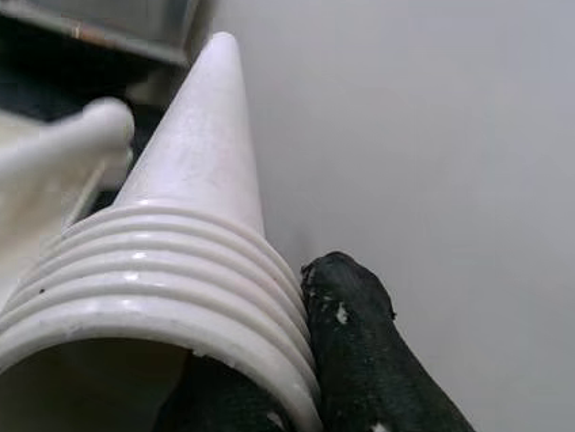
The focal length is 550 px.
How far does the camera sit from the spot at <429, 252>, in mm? 328 millimetres
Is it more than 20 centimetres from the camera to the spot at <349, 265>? no
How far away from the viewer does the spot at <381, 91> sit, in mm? 400 millimetres
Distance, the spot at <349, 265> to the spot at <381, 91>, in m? 0.331 metres
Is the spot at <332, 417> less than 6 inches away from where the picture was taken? yes
